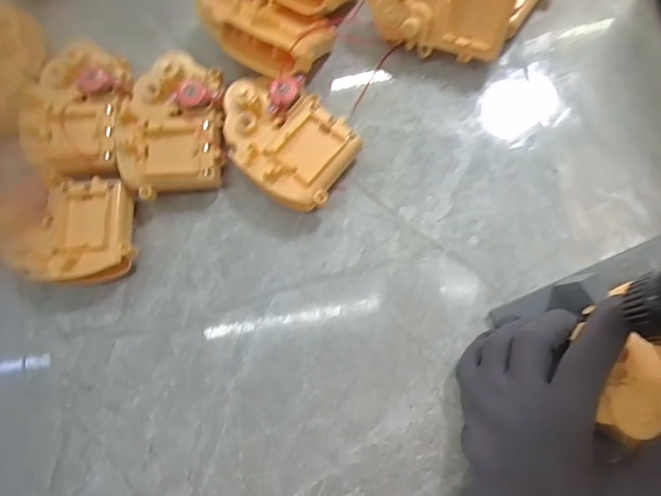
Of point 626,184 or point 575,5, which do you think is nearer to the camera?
point 626,184

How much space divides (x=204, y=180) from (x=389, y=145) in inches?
5.29

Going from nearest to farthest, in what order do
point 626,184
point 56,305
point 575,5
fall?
point 626,184
point 575,5
point 56,305

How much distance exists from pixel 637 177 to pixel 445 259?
0.456 feet

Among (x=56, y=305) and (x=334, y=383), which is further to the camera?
(x=56, y=305)

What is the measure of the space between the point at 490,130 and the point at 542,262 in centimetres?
10.0

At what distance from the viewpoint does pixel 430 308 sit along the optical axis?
0.289 metres

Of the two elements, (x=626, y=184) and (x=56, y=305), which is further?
(x=56, y=305)

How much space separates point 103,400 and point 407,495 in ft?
0.736

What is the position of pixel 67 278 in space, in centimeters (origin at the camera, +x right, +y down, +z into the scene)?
(-17.9, 2.1, 30.2)

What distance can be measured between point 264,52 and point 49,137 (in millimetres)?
170

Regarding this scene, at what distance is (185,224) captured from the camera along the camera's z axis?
32.9 centimetres

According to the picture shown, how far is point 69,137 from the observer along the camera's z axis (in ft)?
1.031

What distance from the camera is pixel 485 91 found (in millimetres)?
308

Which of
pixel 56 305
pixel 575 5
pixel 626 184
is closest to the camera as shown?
pixel 626 184

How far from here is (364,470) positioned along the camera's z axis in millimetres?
280

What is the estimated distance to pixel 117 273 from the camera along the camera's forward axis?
325mm

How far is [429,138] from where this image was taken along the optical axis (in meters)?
0.307

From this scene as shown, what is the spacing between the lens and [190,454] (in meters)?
0.301

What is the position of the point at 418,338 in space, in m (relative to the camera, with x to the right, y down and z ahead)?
(0.060, 0.061, 0.288)

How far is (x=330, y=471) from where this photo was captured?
0.283m

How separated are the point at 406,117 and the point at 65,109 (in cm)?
24.9

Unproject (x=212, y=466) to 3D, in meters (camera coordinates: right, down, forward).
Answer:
(-0.080, 0.149, 0.297)
